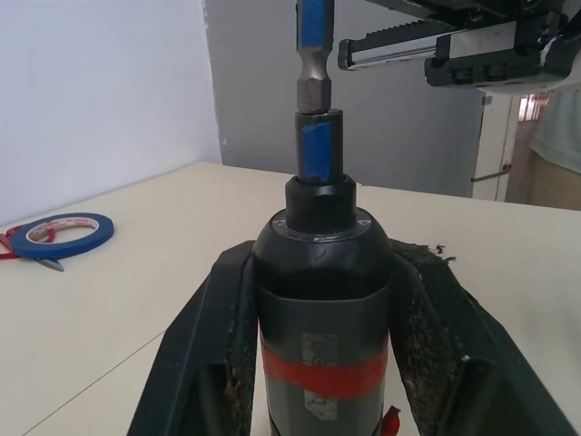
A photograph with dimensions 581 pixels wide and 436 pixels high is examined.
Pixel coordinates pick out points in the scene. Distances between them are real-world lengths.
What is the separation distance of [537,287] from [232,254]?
1.037 ft

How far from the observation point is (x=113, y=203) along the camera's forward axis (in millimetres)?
581

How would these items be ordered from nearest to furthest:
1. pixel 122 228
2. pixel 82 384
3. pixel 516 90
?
pixel 516 90 → pixel 82 384 → pixel 122 228

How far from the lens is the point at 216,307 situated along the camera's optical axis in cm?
6.7

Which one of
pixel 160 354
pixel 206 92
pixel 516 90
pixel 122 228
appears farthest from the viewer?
pixel 206 92

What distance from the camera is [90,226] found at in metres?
0.484

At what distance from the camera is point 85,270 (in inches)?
15.02

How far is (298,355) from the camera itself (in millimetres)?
82

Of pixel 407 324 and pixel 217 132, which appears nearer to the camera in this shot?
pixel 407 324

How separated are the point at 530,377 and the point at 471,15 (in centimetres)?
10.7

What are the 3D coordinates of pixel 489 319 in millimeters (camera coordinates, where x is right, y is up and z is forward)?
(36, -18, 64)

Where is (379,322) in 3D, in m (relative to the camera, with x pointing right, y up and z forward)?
(0.020, -0.023, 0.081)

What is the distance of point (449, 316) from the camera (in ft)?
0.209

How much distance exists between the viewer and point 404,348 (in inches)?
3.09

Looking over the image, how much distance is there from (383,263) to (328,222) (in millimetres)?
15

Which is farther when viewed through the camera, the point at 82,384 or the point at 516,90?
the point at 82,384

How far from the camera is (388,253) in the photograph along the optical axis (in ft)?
0.263

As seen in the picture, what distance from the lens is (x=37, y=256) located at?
0.399 m

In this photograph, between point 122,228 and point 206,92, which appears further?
point 206,92

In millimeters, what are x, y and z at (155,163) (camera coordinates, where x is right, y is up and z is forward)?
(-272, 112, 719)

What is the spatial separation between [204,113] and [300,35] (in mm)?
780

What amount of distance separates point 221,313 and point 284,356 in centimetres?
2.7

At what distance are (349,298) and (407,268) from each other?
14 mm
